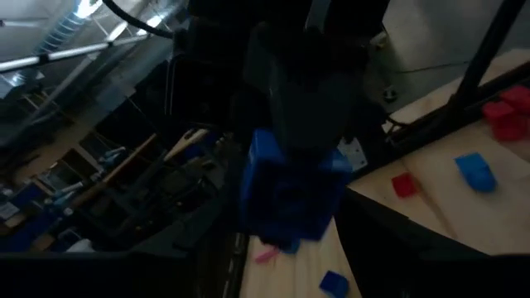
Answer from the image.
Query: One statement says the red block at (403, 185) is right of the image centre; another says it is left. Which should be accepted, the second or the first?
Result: the first
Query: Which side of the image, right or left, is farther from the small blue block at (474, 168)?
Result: left
